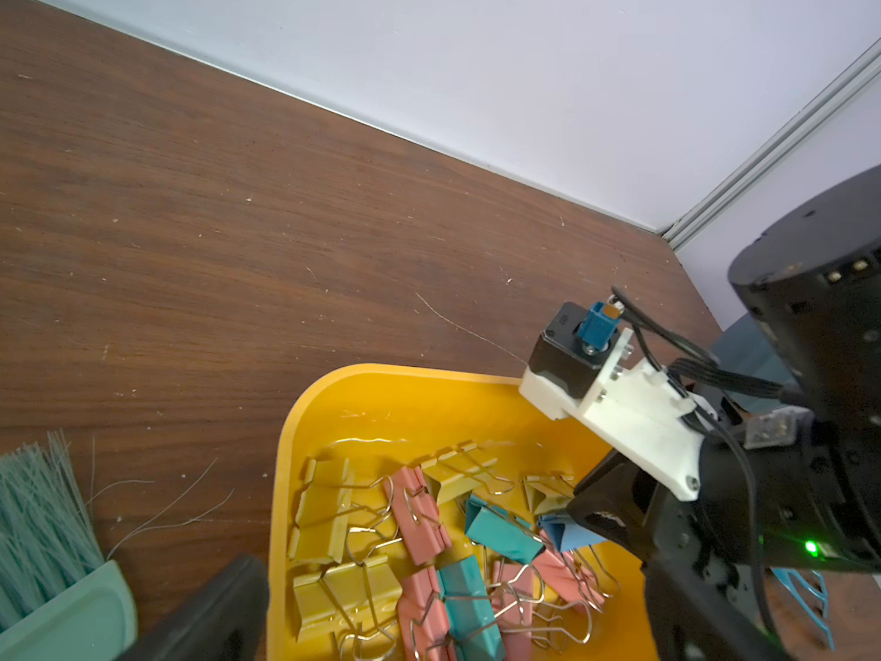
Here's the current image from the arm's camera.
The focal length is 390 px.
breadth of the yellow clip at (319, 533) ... 2.9 cm.
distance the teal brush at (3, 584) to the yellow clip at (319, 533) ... 12.6 cm.
